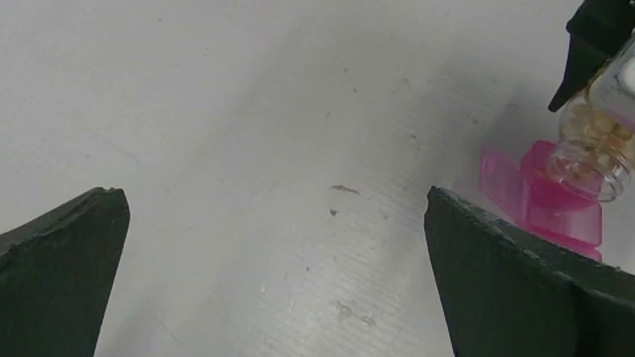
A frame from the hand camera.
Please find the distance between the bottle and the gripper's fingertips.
18.3 centimeters.
